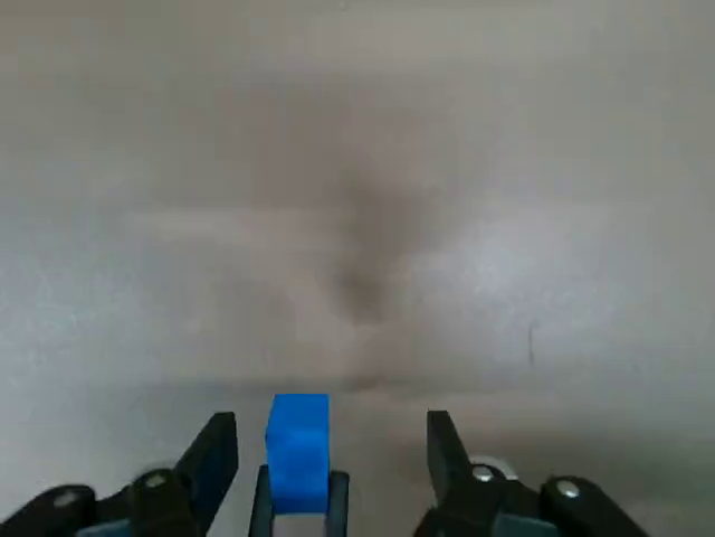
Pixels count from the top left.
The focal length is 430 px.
| the blue cube at <298, 446> sideways distance from gripper | 1.0 centimetres to the left |
